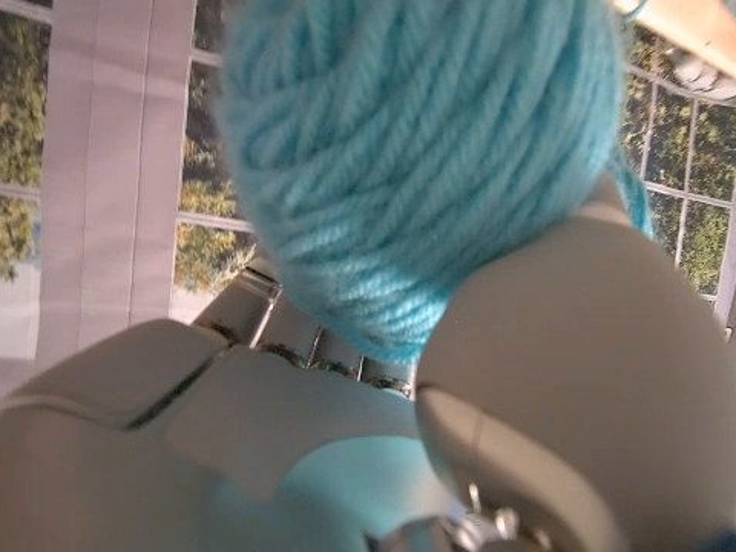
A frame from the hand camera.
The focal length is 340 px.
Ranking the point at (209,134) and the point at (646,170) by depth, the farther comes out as the point at (646,170).
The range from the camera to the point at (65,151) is 44.4 cm.
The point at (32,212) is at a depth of 44.1 cm.
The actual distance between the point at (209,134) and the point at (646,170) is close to 82.9 cm.
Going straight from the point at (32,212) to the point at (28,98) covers 12.6 cm.
